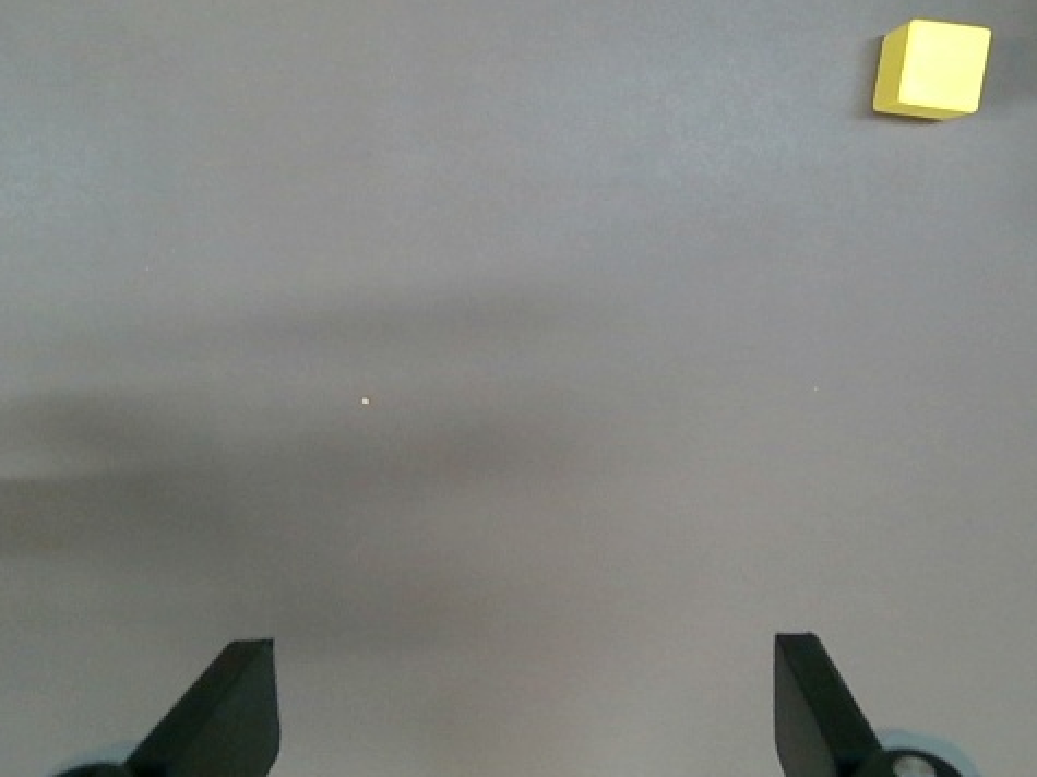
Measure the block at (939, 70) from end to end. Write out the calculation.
Actual size ≈ 6.4 cm
Edges: (878, 63), (984, 76)
Size in pixels = √((984 - 878)² + (76 - 63)²) = 107 px
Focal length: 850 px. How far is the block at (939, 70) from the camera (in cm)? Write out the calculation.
Distance from the camera = focal length × actual size / size in pixels = 850 × 6.4 / 107 = 50.8 cm
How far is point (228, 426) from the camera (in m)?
0.598
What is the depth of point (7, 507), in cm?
61.1
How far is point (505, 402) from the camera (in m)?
0.593
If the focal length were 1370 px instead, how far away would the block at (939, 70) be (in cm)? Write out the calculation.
Distance from the camera = focal length × actual size / size in pixels = 1370 × 6.4 / 107 = 81.9 cm
